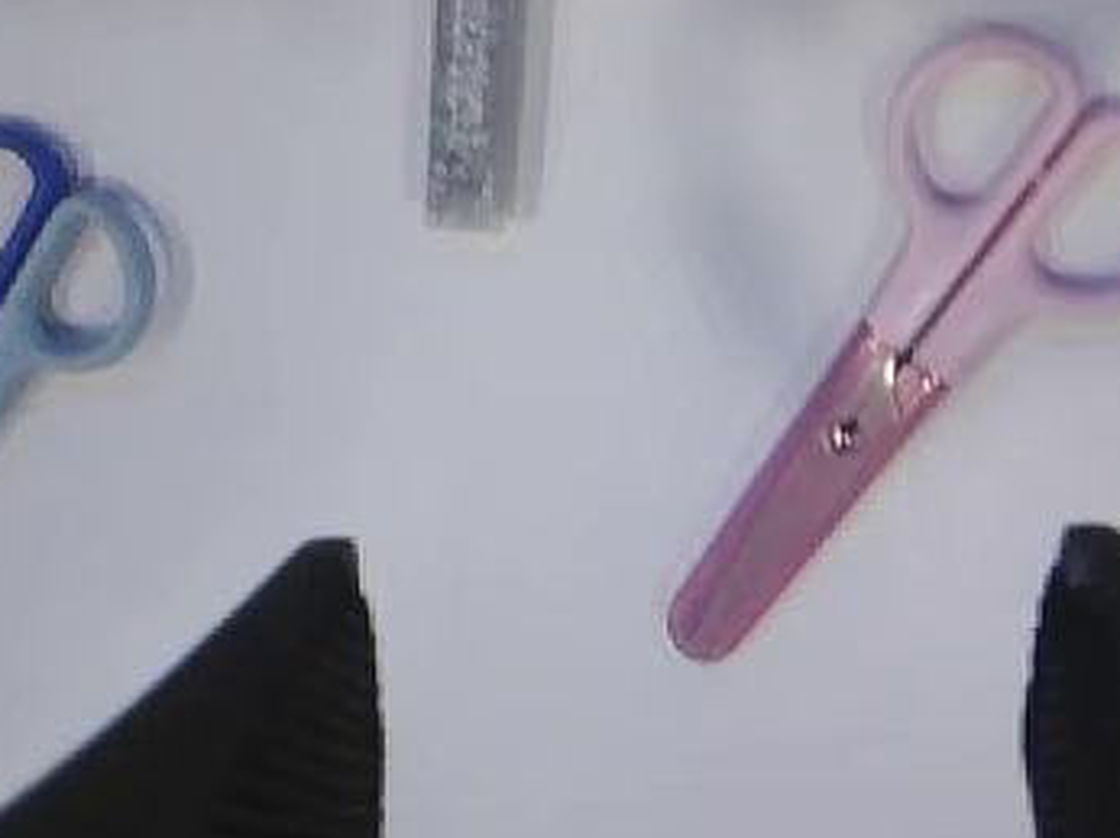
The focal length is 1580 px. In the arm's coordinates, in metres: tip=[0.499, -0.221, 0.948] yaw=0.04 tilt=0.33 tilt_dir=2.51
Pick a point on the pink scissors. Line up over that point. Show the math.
Pink scissors: at (937, 328)
Spot straight below the gripper: (909, 202)
Gap right in the picture ~ 0.005 m
Gap up in the picture ~ -0.020 m
Picture right, in the arm's axes = (cos(yaw), sin(yaw)) = (cos(0.04), sin(0.04)) = (0.999, 0.040)
Picture up, in the arm's axes = (-sin(yaw), cos(yaw)) = (-0.040, 0.999)
Move = gap right * picture right + gap up * picture up = 0.005 * (0.999, 0.040) + (-0.020) * (-0.040, 0.999) = (0.006, -0.020) m
Goal = tip + move = (0.499, -0.221) + (0.006, -0.020) = (0.505, -0.241) m
Length of the move = sqrt(0.006**2 + (-0.020)**2) = 0.021 m
Lined up before moving (within 0.02 m)? 0.021 >= 0.02, so no
